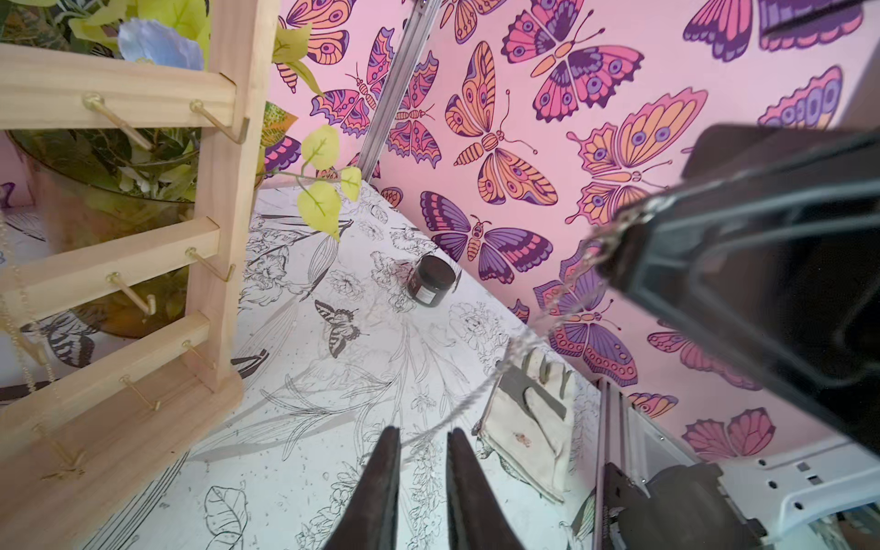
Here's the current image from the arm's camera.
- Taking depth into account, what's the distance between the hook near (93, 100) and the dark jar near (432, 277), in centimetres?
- ~44.2 centimetres
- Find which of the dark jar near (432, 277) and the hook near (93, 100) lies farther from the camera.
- The dark jar
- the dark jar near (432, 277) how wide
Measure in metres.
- ~0.068 metres
